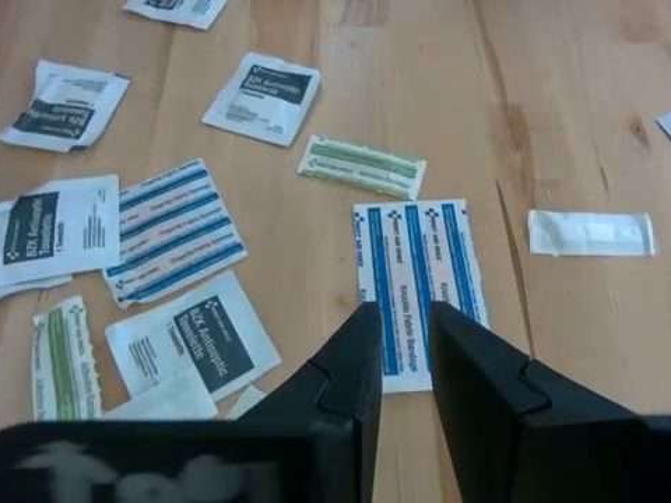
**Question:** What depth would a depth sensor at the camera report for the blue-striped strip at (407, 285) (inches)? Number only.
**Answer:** 7.9

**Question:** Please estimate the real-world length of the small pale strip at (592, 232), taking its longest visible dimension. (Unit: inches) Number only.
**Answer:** 2.4

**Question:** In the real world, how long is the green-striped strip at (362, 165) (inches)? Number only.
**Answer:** 2.4

